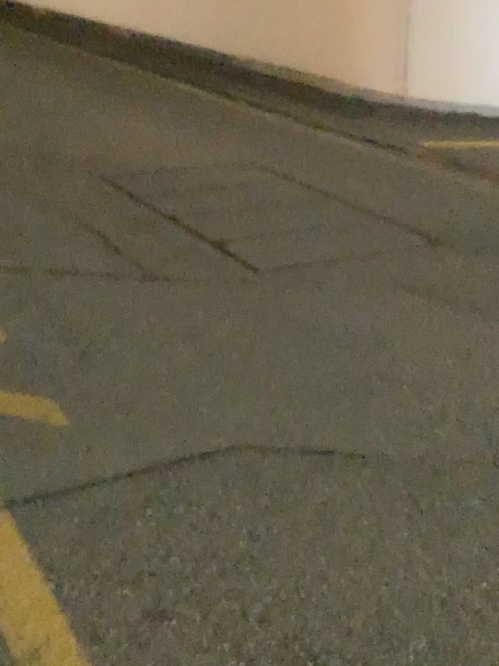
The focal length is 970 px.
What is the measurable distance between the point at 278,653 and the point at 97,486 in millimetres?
891

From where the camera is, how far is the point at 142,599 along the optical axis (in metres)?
2.43

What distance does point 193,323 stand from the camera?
13.6 ft

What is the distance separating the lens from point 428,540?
270 centimetres

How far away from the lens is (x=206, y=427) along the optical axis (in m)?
3.29

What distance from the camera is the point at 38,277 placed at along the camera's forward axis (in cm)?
459

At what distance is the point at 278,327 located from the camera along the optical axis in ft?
13.5

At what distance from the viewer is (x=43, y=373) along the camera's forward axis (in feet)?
11.9

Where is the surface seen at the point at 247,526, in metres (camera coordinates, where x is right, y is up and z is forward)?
(-0.01, -0.54, 2.75)

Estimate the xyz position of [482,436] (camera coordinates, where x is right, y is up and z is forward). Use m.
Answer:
(0.78, -0.34, 3.27)

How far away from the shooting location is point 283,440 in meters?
3.22

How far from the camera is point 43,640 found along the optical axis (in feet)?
7.48

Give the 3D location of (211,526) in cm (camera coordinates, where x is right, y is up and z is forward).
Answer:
(-11, -54, 275)
